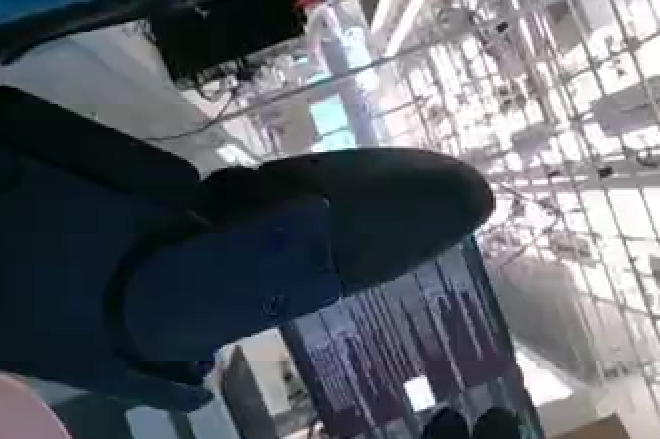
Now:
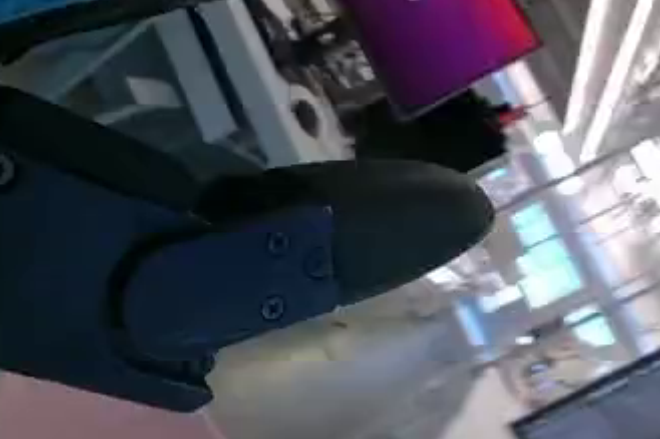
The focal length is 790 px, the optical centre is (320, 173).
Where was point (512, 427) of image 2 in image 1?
hidden
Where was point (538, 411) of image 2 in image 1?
hidden
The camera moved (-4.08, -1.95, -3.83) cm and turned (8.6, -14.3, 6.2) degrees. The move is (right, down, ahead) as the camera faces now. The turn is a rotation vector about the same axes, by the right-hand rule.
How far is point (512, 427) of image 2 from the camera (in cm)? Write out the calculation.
In image 1: hidden, so can't triangulate
Depth: about 124.9 cm
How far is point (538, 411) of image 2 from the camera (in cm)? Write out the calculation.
In image 1: hidden, so can't triangulate
Depth: about 123.3 cm
